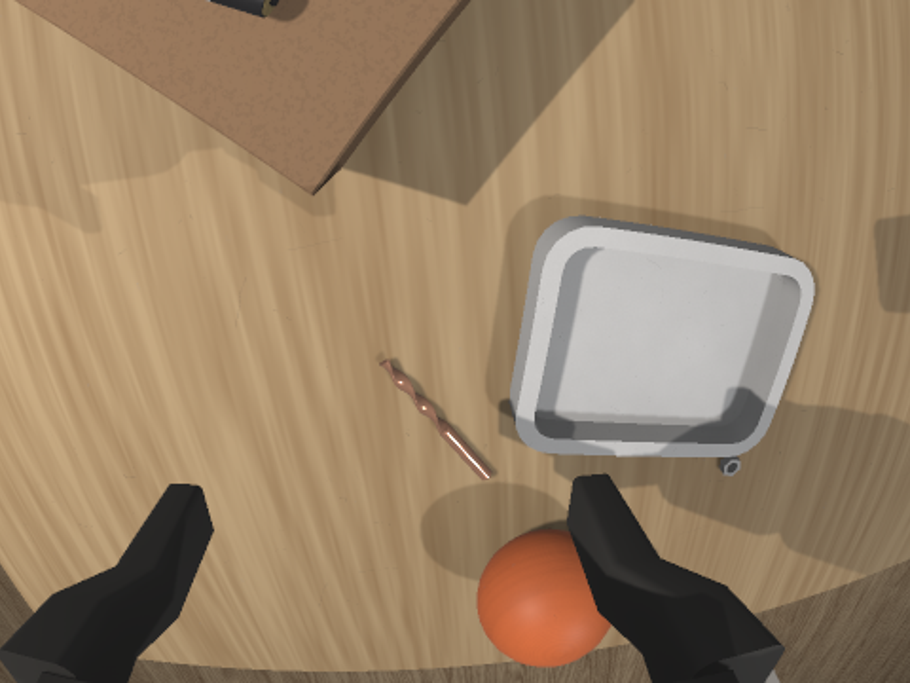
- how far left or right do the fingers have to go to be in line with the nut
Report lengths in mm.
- The side offset from the fingertips to the nut works out to 169 mm right.
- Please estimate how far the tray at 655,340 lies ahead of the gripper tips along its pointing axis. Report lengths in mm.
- In the pointing direction, the distance still to close between the jaws and the tray is 108 mm.
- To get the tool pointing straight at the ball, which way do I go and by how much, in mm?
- To line the gripper up with the ball, it should move 59 mm right and 101 mm down.
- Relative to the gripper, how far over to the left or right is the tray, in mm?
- The side offset from the fingertips to the tray works out to 107 mm right.
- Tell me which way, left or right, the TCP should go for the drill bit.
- To line up with the drill bit, the gripper must shift right.
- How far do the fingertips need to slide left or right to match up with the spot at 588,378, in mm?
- Relative to the jaws, the side-to-side position of the spot at 588,378 is 80 mm right.
